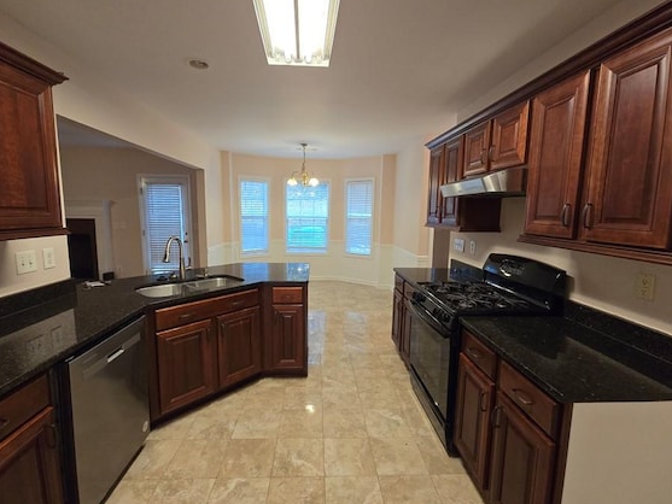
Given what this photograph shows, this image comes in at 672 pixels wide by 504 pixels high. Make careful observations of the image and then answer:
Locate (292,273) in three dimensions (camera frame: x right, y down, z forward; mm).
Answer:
(-424, 200, 2954)

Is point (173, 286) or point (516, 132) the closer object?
point (516, 132)

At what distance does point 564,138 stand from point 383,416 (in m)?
2.11

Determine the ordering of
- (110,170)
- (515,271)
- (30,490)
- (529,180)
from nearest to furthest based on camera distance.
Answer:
(30,490) < (529,180) < (515,271) < (110,170)

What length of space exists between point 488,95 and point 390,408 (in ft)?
8.76

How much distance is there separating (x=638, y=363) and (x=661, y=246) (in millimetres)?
545

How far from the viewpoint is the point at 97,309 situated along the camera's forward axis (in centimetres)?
178

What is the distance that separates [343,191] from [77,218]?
4.71 m

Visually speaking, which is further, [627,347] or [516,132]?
[516,132]

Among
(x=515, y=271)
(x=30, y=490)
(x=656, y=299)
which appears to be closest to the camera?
(x=30, y=490)

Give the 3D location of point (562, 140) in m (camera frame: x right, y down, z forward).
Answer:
(1.12, -0.56, 1.59)

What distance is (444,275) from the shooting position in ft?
9.92

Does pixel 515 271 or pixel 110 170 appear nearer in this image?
pixel 515 271

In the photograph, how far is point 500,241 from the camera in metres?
2.60

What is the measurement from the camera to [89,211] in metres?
5.01

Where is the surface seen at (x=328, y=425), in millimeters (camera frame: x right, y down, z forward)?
(-59, 1240, 2240)

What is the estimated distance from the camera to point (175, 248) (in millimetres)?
5575

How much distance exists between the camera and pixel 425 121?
140 inches

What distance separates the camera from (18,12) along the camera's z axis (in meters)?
1.55

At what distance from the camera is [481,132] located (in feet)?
7.51

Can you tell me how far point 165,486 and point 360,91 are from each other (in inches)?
120

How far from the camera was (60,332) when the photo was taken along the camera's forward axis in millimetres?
1447

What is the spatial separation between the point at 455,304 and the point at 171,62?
253 centimetres
